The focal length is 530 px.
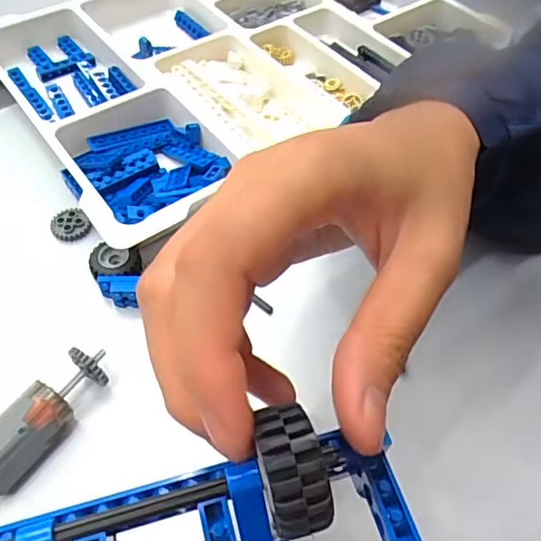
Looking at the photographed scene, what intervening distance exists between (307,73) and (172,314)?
340 millimetres

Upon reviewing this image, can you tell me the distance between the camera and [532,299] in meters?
0.325

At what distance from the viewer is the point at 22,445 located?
0.240 m

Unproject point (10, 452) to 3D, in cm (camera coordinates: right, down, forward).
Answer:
(-11.5, 8.0, 23.7)

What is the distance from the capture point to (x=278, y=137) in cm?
39.7

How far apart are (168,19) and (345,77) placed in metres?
0.184

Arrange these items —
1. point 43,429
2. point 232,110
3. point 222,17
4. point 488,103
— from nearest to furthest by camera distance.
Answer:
1. point 488,103
2. point 43,429
3. point 232,110
4. point 222,17

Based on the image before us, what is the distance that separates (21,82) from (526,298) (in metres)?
0.393

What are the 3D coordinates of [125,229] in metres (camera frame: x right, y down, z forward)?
(-0.083, -0.024, 0.302)

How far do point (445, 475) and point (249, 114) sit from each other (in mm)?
268

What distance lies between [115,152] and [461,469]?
279 millimetres

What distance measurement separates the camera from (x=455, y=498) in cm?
25.6

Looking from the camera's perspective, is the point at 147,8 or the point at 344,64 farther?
the point at 147,8

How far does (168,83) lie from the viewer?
1.243 feet

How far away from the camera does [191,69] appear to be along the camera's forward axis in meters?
0.392

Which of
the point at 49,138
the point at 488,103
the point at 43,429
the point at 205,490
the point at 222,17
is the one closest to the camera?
the point at 205,490

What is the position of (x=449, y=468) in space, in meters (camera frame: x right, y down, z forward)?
(0.085, 0.094, 0.263)

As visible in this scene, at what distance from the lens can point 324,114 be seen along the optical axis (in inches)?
15.30

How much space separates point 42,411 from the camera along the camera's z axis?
0.809 ft

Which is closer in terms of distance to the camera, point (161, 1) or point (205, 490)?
point (205, 490)

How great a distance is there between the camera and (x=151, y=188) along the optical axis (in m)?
0.343

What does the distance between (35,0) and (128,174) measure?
0.335 meters

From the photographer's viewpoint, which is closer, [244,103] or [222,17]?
[244,103]
